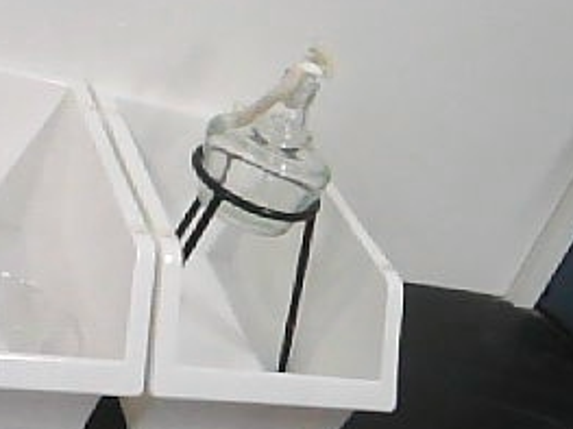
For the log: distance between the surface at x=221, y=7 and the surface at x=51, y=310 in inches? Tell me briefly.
8.8 inches or so.
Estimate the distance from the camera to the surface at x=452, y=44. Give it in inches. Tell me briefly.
About 30.8 inches.
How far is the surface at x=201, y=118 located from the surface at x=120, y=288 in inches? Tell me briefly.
About 8.3 inches.
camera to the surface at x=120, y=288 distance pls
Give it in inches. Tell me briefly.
Maybe 21.9 inches.
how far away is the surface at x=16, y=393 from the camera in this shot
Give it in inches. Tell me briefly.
Somewhere near 21.0 inches.
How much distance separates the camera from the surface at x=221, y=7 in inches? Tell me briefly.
The surface at x=221, y=7 sits about 27.7 inches away.
